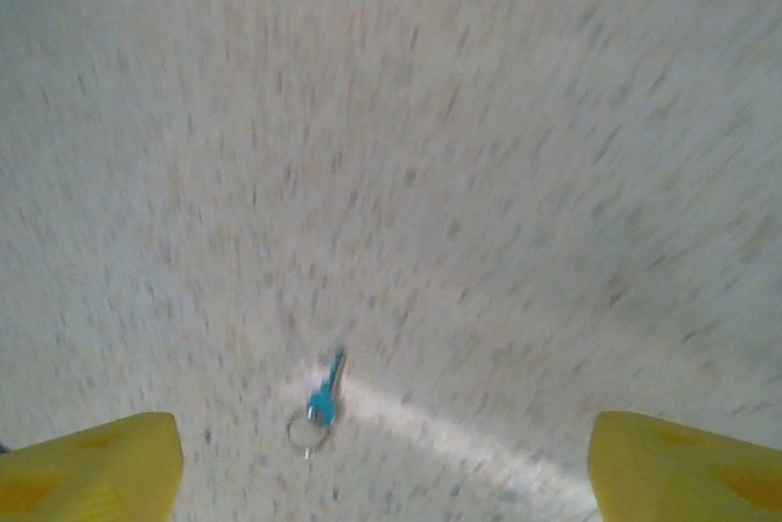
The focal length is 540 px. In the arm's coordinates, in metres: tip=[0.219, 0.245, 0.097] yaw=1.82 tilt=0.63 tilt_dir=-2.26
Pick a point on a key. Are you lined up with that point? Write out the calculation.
Key: at (329, 388)
Going straight down, the gripper lands at: (493, 354)
Gap right in the picture ≈ -0.061 m
Gap up in the picture ≈ -0.016 m
Picture right, in the arm's axes = (cos(yaw), sin(yaw)) = (cos(1.82), sin(1.82)) = (-0.247, 0.969)
Picture up, in the arm's axes = (-sin(yaw), cos(yaw)) = (-0.969, -0.247)
Move = gap right · picture right + gap up · picture up = -0.061 · (-0.247, 0.969) + (-0.016) · (-0.969, -0.247) = (0.031, -0.055) m
New position = tip + move = (0.219, 0.245) + (0.031, -0.055) = (0.250, 0.190) m
Length of the move = √(0.031² + (-0.055)²) = 0.063 m
Lined up (within 0.02 m)? 0.063 ≥ 0.02, so no
